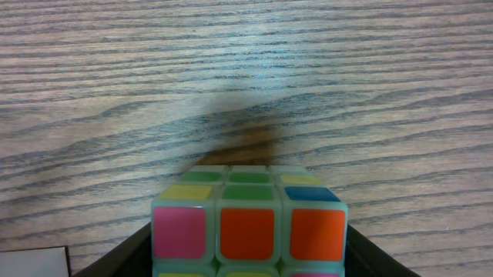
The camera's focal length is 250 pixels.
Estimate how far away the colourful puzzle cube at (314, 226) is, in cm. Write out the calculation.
Real span ≈ 1.8 cm
Opposite edges: (283, 226), (346, 226)
Span in pixels = 346 − 283 = 63 px
Depth = focal length × real span ÷ span in pixels = 250 × 1.8 ÷ 63 = 7.1 cm
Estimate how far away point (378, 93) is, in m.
0.121
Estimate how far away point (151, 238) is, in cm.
7.3
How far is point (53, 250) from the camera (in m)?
0.128
